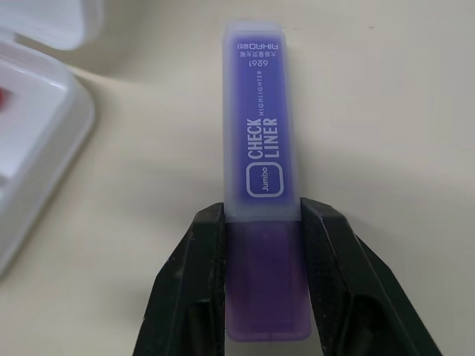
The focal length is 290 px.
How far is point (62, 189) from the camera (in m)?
0.109
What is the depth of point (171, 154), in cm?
11.2
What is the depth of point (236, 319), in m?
0.083
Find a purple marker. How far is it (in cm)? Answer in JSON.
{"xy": [268, 305], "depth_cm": 8.4}
